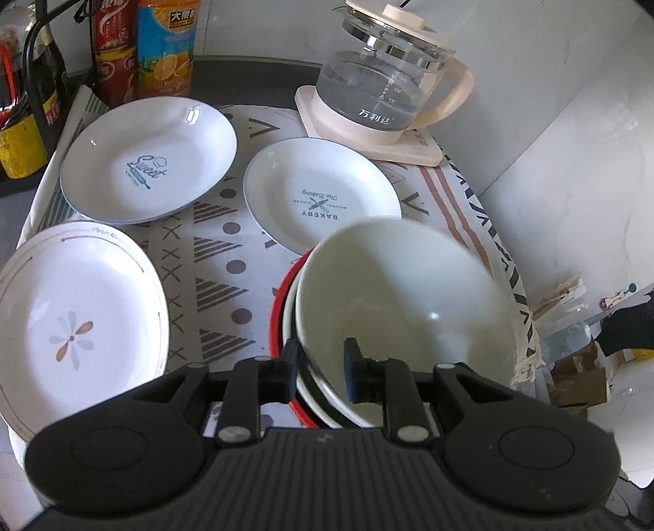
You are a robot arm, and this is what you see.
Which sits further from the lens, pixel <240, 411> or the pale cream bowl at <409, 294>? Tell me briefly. Probably the pale cream bowl at <409, 294>.
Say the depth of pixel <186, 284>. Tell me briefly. Pixel <186, 284> sits about 25.0 centimeters away.
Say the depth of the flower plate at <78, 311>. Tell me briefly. That's 19.9 centimeters.
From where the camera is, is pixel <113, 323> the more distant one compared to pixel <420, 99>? No
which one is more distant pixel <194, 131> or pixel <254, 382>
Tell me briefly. Probably pixel <194, 131>.
